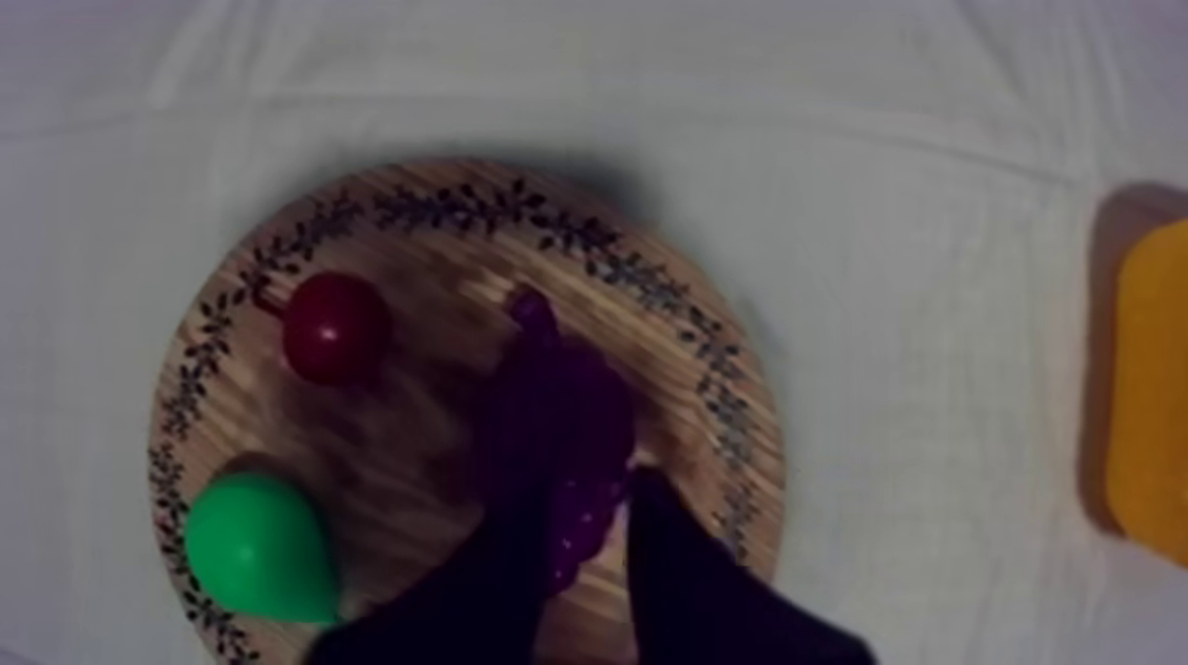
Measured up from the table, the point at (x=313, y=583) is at 0.029 m.
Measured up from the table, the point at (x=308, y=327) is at 0.043 m.
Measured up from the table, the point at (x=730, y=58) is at 0.000 m.
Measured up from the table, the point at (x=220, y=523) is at 0.049 m.
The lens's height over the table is 0.303 m.
